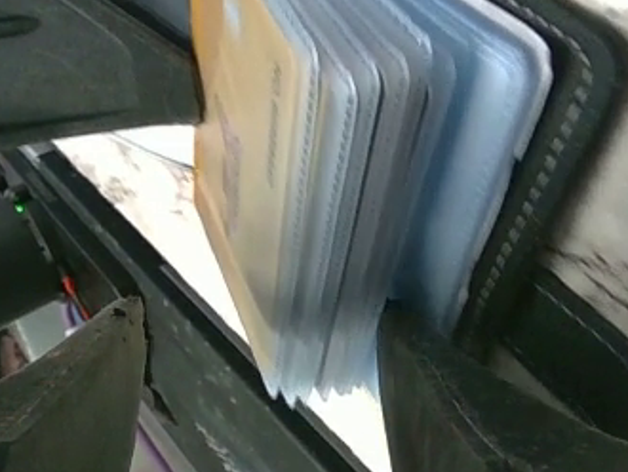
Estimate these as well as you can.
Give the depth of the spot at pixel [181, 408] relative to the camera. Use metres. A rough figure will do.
0.35 metres

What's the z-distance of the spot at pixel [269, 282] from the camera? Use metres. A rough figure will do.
0.14 metres

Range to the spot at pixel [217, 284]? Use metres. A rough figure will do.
0.25 metres

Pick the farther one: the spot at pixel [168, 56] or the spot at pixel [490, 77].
The spot at pixel [168, 56]

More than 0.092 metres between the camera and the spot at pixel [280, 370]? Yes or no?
Yes

